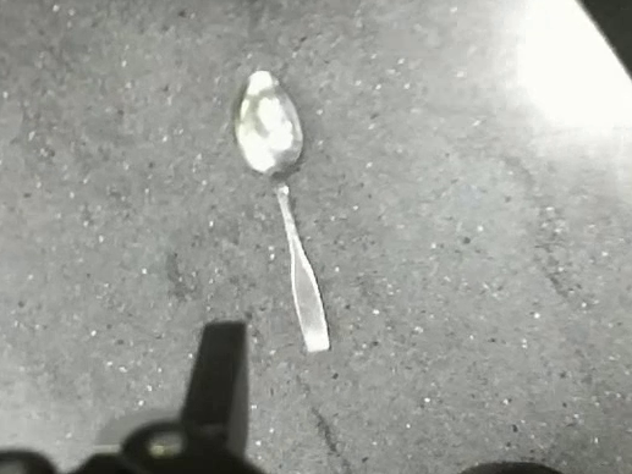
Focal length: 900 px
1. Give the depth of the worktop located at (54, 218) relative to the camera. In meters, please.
0.534 m, roughly.
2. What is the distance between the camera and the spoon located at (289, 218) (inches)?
It's about 20.8 in away.
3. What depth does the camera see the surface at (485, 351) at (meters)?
Depth: 0.551 m.
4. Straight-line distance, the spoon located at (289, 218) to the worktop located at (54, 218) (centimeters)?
Just about 14.0 cm.
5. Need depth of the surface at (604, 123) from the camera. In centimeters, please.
Estimated at 50.3 cm.
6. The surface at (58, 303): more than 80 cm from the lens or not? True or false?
False.
